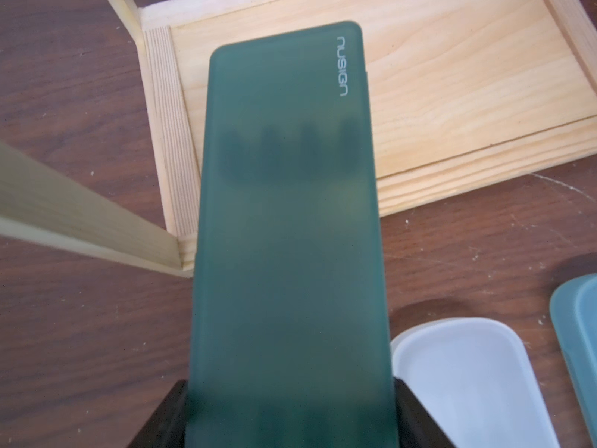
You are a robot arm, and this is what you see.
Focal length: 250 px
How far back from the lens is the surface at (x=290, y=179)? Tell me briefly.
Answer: It's about 3.8 in away.
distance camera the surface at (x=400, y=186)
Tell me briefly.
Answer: Estimated at 6.4 in.
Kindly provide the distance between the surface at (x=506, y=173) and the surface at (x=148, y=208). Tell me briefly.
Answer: 9.4 in or so.
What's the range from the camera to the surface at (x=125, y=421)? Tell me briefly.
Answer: The camera is 5.7 in from the surface at (x=125, y=421).
